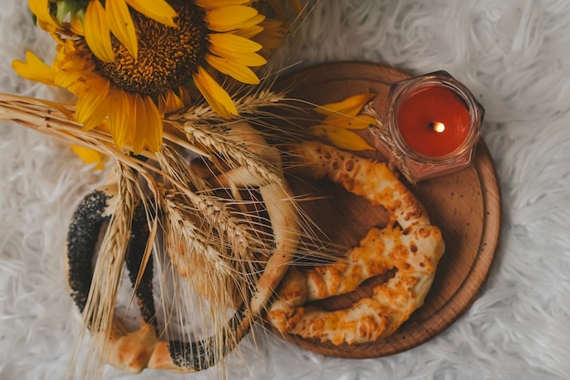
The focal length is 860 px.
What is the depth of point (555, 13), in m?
0.772
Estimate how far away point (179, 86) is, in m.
0.695
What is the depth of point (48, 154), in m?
0.805
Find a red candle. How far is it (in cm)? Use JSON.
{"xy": [430, 126], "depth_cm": 74.8}
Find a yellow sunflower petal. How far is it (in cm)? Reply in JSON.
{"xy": [340, 138], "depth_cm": 78.0}
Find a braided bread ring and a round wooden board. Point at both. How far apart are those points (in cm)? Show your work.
Braided bread ring: pixel (363, 259), depth ≈ 76.5 cm
Round wooden board: pixel (441, 201), depth ≈ 77.6 cm
Gap in the image plane ≈ 8.8 cm
Depth gap = 77.6 - 76.5 = 1.1 cm
Total distance = √(gap in the image plane² + depth gap²) = √(8.8² + 1.1²) = 8.9 cm
